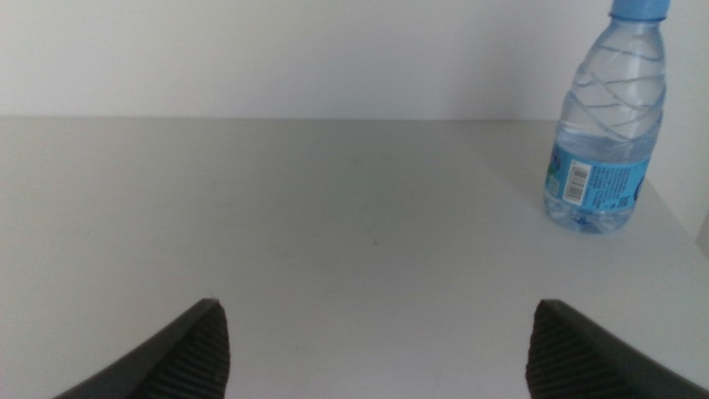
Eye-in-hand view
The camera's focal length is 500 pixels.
In the left-right direction, how far is the bottle located at (612, 111) from the fingers in cm? Use a full sentence.
=> The left-right offset of the bottle located at (612, 111) with respect to the end effector is 15.9 cm right.
Figure out the distance from the fingertips to the colourful label located at (594, 184). Use cm. Use a full sentence.
=> Measured from the fingertips, the colourful label located at (594, 184) is 28.1 cm away.
I'm the arm. In my wrist camera, how far is the bottle located at (612, 111) above or below where I'm pointing in cm? Use a full sentence.
=> According to the wrist camera, the bottle located at (612, 111) sits relative to the claw's center line at 1.5 cm up.
Looking down the gripper's axis, how far ahead of the tips is the bottle located at (612, 111) in cm? Use a full sentence.
=> The gripper's remaining advance to be level with the bottle located at (612, 111) is 22.6 cm.
